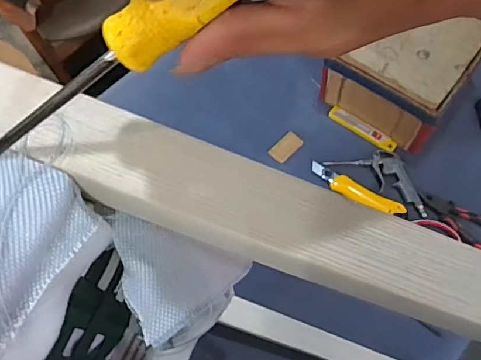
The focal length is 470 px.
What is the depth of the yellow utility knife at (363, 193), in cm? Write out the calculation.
Edges: (311, 166), (405, 214)
Physical span across the line of sight ≈ 18.1 cm
Span in the image = √((405 − 311)² + (214 − 166)²) = 106 px
Distance from the camera = focal length × physical span ÷ span in the image = 470 × 18.1 ÷ 106 = 80.3 cm
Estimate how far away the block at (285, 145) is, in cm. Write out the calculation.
Edges: (273, 159), (298, 136)
Physical span across the line of sight ≈ 6.1 cm
Span in the image = √((298 − 273)² + (159 − 136)²) = 34 px
Distance from the camera = focal length × physical span ÷ span in the image = 470 × 6.1 ÷ 34 = 84.3 cm
